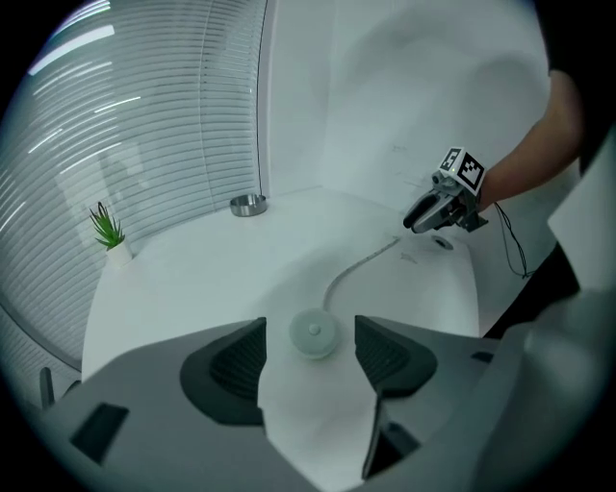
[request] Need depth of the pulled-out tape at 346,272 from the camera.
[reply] I'd estimate 218 mm.
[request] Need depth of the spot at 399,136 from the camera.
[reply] I'd estimate 349 mm.
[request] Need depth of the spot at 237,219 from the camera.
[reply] I'd estimate 345 mm.
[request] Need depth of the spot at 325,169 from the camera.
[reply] I'd estimate 595 mm.
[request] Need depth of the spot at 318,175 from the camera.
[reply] I'd estimate 603 mm.
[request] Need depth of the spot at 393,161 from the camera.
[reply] I'd estimate 401 mm.
